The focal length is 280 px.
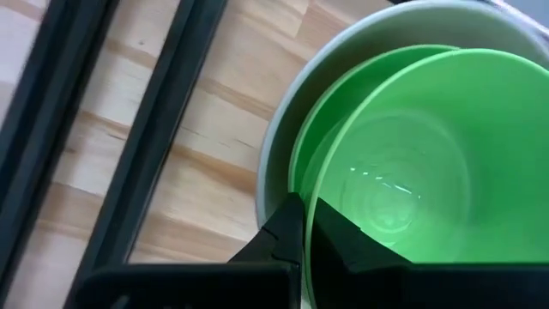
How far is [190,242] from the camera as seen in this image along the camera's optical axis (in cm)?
17.8

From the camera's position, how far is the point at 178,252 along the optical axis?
0.579 ft

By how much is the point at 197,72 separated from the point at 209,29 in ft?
0.082

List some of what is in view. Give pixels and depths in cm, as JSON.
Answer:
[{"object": "dark rail", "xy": [146, 146], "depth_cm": 15.4}]

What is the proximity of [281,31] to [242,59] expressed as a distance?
3.2 cm

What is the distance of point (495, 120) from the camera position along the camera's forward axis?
12.8cm

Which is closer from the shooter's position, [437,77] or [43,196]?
[437,77]

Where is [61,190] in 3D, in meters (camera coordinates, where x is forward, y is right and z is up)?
(0.160, -0.125, -0.019)

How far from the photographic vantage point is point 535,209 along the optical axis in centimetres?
12.8

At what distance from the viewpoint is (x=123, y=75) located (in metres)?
0.163

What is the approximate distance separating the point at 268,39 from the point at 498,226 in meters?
0.166

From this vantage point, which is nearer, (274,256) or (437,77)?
(274,256)

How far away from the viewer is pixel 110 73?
162 mm

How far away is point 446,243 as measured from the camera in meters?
0.144

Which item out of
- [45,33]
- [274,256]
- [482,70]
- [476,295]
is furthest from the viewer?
[45,33]

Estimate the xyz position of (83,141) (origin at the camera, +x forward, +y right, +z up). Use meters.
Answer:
(0.161, -0.113, 0.010)

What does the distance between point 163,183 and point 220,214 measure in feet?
0.134

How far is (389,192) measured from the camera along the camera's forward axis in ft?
0.462
